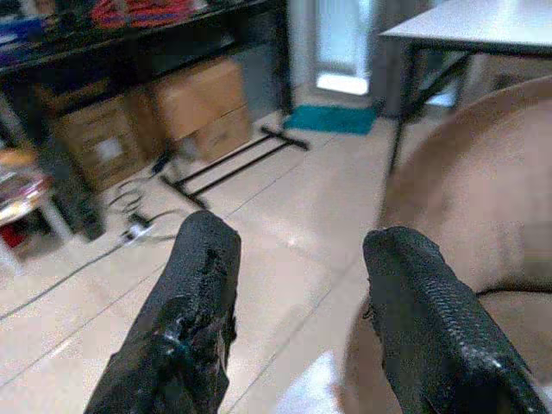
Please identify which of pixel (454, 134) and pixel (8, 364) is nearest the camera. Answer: pixel (454, 134)
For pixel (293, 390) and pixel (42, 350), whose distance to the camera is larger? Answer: pixel (42, 350)
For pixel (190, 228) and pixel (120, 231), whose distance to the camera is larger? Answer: pixel (120, 231)
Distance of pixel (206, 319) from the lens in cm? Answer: 6.1
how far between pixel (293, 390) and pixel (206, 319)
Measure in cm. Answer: 62.2
